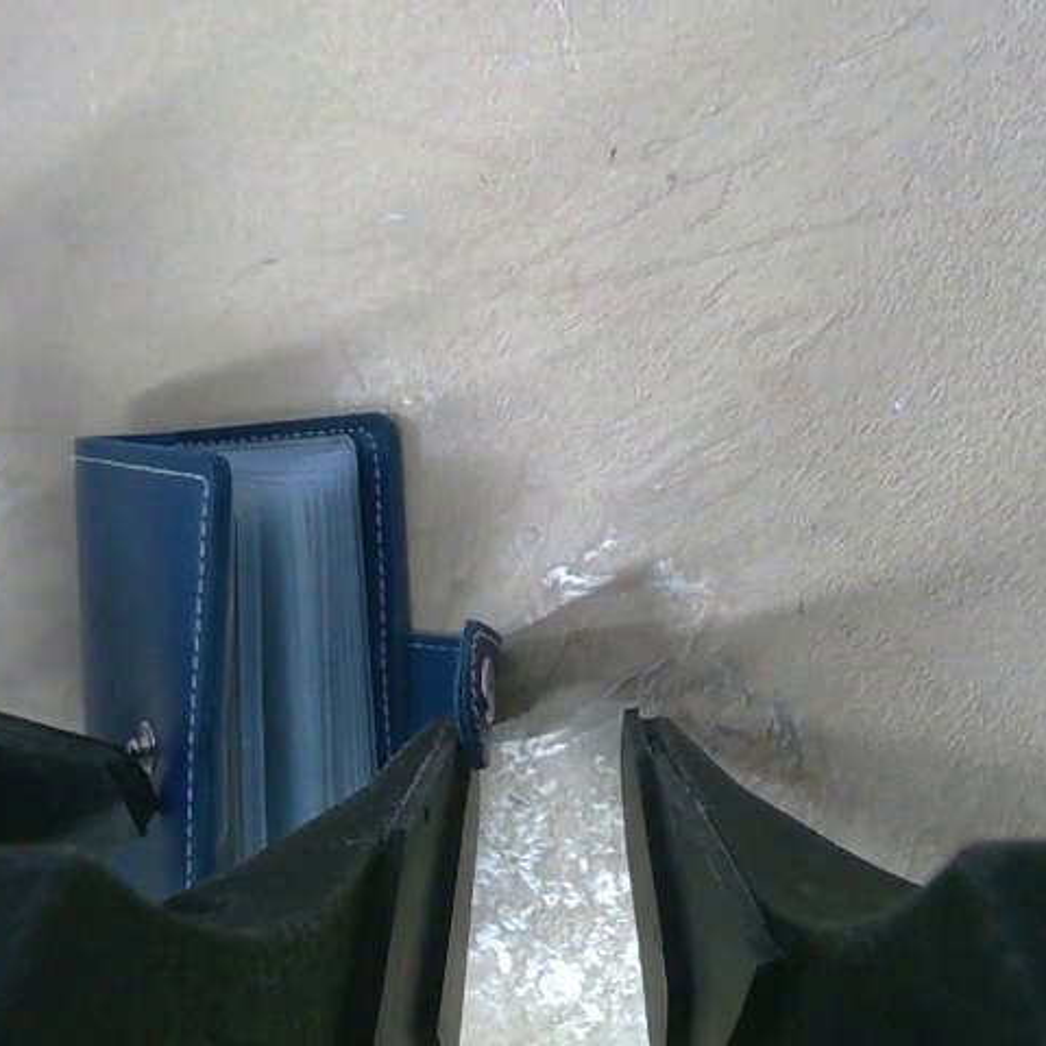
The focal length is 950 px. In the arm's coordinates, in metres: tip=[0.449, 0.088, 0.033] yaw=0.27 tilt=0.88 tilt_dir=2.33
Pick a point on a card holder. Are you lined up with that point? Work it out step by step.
Card holder: pixel (266, 680)
Spot straight below the gripper: (605, 742)
Offset right in the picture ≈ -0.052 m
Offset up in the picture ≈ 0.010 m
Picture right, in the arm's axes = (cos(yaw), sin(yaw)) = (cos(0.27), sin(0.27)) = (0.964, 0.267)
Picture up, in the arm's axes = (-sin(yaw), cos(yaw)) = (-0.267, 0.964)
Move = offset right × picture right + offset up × picture up = -0.052 × (0.964, 0.267) + 0.010 × (-0.267, 0.964) = (-0.053, -0.004) m
Target = tip + move = (0.449, 0.088) + (-0.053, -0.004) = (0.396, 0.084) m
Length of the move = √((-0.053)² + (-0.004)²) = 0.053 m
Lined up (within 0.02 m)? 0.053 ≥ 0.02, so no
